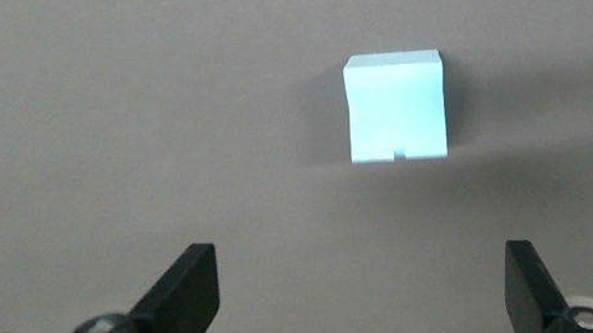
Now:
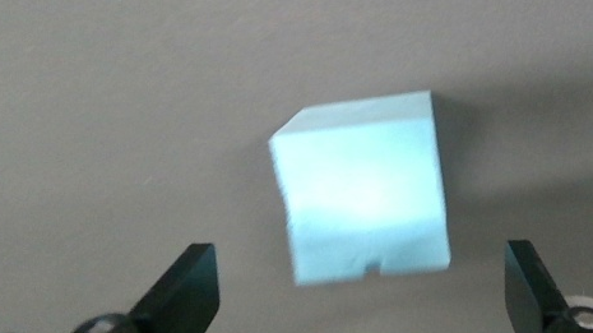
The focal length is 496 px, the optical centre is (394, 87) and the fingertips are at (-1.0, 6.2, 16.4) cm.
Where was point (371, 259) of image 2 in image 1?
[399, 152]
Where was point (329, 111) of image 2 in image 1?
[371, 58]
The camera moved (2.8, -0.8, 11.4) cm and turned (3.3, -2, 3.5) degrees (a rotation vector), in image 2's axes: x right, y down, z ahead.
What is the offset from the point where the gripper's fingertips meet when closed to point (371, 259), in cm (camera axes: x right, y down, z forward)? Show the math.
Same point in image 1: (399, 152)
Lens distortion: small
With the camera's turn undone = (399, 152) rotated by (-3.3, 2, -3.5) degrees = (421, 180)
Disparity in y = 180 - 259 = -79 px
Pixels from centre = 180 - 87 = 93 px
Depth = (focal length × move down - pixels from centre × move ahead) / disparity = (496 × (-0.8) - 93 × 11.4) / (-79) = (-396.8 - 1060.2) / (-79) = -1457 / (-79) = 18.4 cm
Right of the camera = (x - centre x) × depth / focal length = (371 - 394) × 18.4 / 496 = -0.9 cm
Down from the camera = (y - centre y) × depth / focal length = (259 - 87) × 18.4 / 496 = 6.4 cm
Offset = (right, down, depth) - fingertips = (-0.9, 6.4, 18.4) - (-1.0, 6.2, 16.4) = (0.1, 0.2, 2.0) cm
Between the fingers? no
